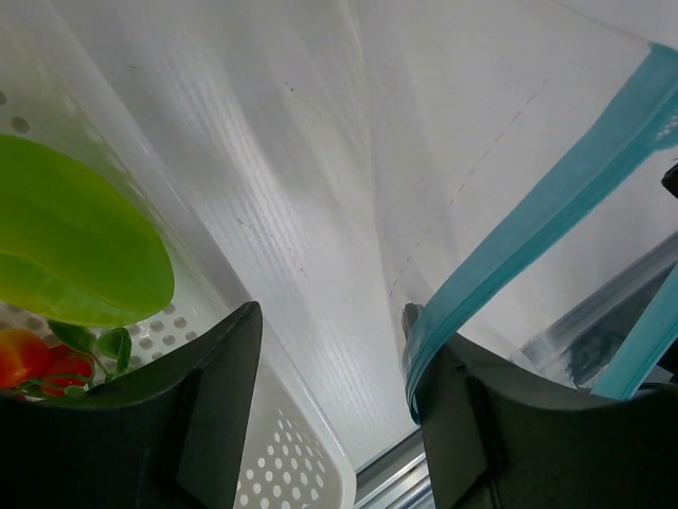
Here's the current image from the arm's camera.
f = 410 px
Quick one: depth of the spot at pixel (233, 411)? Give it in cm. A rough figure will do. It's about 11 cm away.
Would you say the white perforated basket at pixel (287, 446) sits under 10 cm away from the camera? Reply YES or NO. NO
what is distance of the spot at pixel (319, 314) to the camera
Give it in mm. Somewhere near 282 mm.
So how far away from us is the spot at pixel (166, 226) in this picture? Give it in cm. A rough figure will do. It's roughly 21 cm from the lens.
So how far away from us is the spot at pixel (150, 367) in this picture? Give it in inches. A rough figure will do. Its depth is about 3 in.
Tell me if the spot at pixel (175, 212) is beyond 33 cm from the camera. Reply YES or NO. NO
